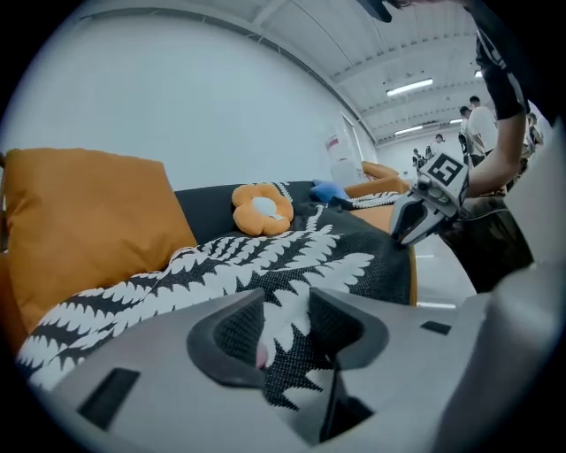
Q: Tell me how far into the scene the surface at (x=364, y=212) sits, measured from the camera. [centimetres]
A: 54.2
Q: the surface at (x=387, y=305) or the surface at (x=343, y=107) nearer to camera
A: surface at (x=387, y=305)
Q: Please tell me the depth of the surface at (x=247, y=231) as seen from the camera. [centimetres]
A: 47.7
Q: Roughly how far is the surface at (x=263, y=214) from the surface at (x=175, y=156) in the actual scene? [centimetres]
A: 49.2
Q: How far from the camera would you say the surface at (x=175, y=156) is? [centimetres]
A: 45.9
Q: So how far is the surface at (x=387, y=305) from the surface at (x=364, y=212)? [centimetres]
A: 57.7
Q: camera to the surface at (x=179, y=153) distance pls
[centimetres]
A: 47.3
